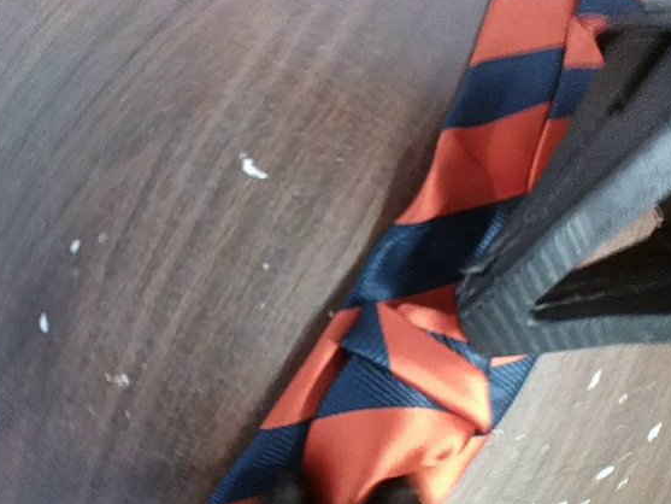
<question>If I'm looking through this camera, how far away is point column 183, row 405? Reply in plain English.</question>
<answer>Roughly 9.0 centimetres from the viewpoint.</answer>
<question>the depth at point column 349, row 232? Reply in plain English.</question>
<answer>10.1 centimetres.</answer>
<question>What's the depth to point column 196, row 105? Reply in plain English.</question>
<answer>The depth is 9.6 centimetres.</answer>
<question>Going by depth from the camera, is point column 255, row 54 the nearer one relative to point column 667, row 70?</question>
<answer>no</answer>
